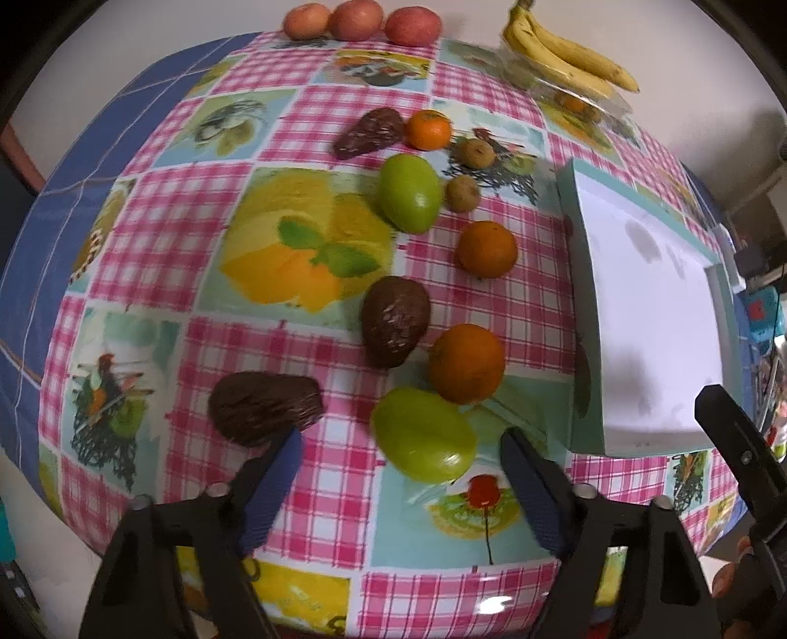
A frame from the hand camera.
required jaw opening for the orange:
0.04 m
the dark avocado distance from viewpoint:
0.12 m
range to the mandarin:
0.18 m
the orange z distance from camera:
0.13 m
